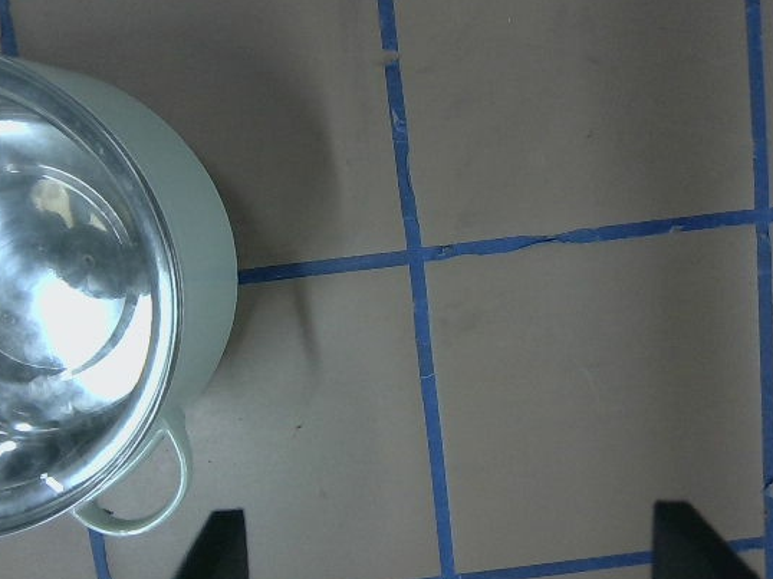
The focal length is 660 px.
> Approach-axis distance from fingertips to the lid, please. Tell me briefly.
Approx. 246 mm.
> Does the lid appear on the left or right relative to the tool tip? Answer in a sentence.
That's left.
> gripper cam: up or down to line up with the lid? Answer in a sentence.
Move up in the image.
